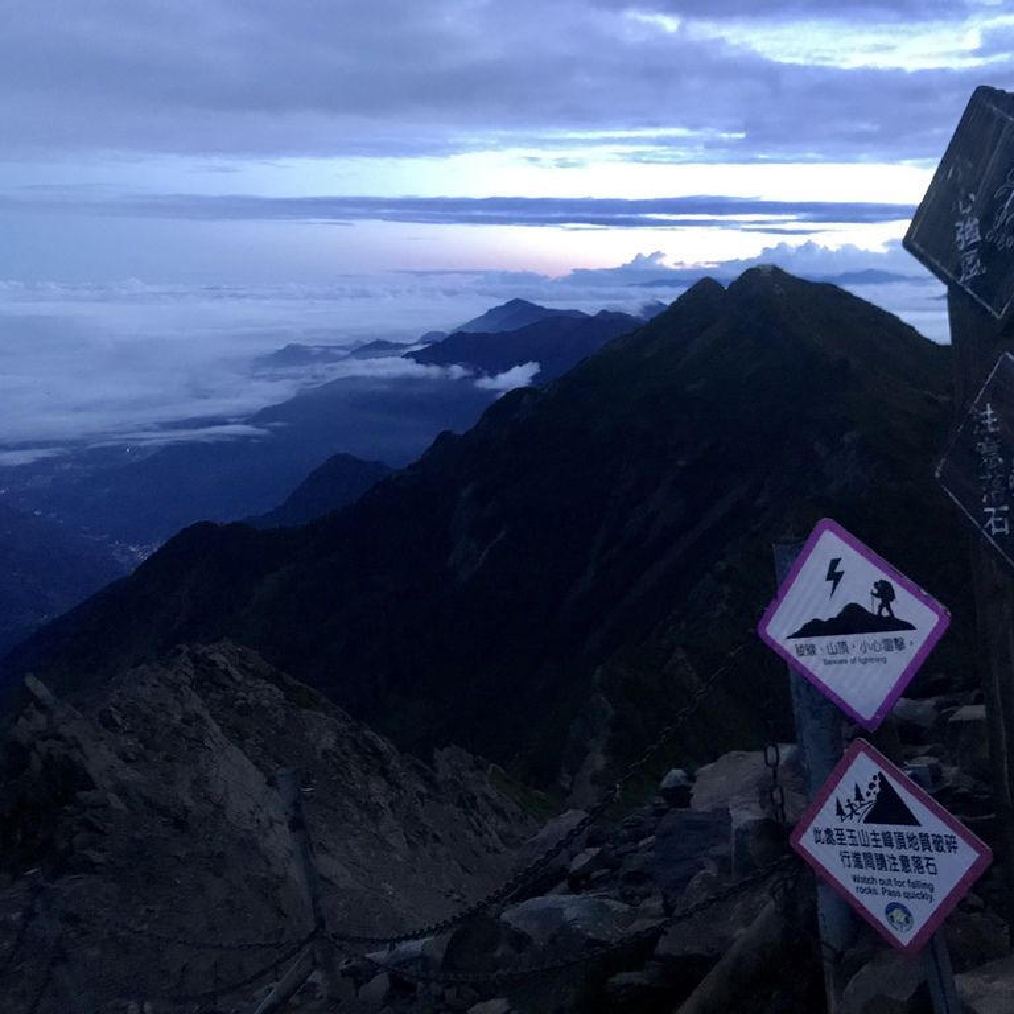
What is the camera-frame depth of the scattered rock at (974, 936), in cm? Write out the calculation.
Edges: (946, 944), (1006, 924)
Physical span across the line of sight: about 25.8 cm
Span in the image = sqrt((1006 - 946)^2 + (944 - 924)^2) = 63 px
Focal length: about 1200 px
Distance from the camera = focal length * physical span / span in the image = 1200 * 25.8 / 63 = 491.4 cm
